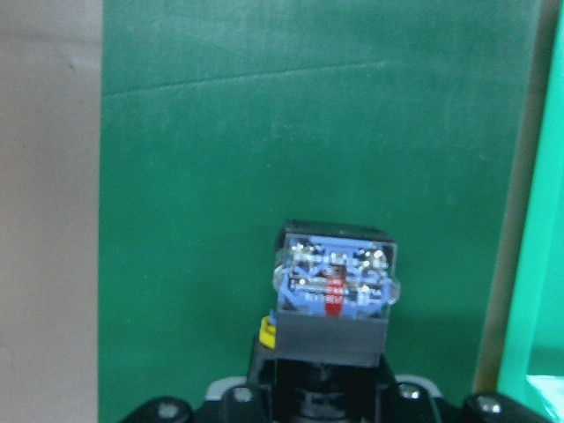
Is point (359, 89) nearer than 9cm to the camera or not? No.
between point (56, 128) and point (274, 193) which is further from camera Point (56, 128).
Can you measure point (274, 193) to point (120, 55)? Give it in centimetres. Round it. ~7cm.
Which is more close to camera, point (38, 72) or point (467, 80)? Point (467, 80).
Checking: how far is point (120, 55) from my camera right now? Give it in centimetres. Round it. ~14cm.
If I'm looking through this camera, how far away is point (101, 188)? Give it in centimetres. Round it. ~14cm.
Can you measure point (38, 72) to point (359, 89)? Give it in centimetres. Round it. ~17cm.
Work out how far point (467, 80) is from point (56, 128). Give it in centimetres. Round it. ~19cm.
